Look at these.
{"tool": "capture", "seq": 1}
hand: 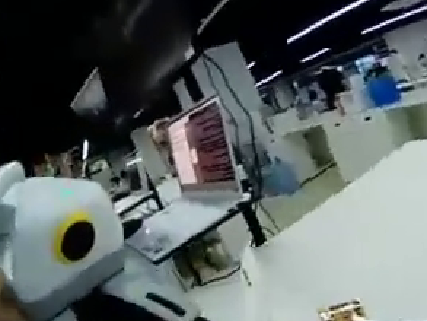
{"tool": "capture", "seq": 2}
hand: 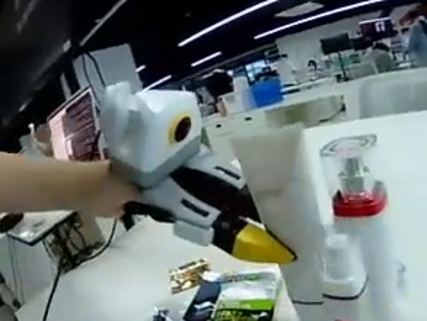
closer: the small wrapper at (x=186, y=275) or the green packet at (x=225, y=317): green packet
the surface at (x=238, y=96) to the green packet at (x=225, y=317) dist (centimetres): 296.8
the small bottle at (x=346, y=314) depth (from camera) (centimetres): 16.9
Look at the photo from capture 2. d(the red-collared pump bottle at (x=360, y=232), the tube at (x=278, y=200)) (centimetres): 6.4
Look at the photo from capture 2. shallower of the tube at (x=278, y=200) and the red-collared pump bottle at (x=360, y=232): red-collared pump bottle
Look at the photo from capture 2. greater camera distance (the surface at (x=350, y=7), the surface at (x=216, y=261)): surface at (x=350, y=7)
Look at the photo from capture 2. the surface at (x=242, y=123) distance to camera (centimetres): 302.5
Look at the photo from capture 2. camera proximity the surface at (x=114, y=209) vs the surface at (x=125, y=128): surface at (x=125, y=128)
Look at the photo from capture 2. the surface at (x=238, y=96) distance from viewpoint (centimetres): 314.3
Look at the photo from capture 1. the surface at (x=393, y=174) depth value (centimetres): 78.3
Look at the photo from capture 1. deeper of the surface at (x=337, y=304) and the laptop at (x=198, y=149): laptop at (x=198, y=149)
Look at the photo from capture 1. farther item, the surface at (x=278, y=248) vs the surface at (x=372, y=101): surface at (x=372, y=101)
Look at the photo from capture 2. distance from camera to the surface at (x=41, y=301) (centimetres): 51.3
